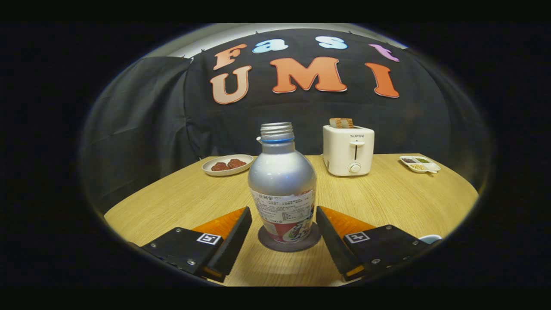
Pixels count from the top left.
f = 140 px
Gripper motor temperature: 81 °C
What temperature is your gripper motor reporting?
81 °C
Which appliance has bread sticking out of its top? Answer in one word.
Toaster
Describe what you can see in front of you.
A silver metal bottle stands between two gripper fingers on a wooden table, with a toaster and small dishes of food behind it and colourful letters on a dark curtain.
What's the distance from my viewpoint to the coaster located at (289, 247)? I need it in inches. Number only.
6.3
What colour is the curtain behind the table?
The curtain behind the table is black.
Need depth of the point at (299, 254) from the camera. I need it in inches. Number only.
6.1
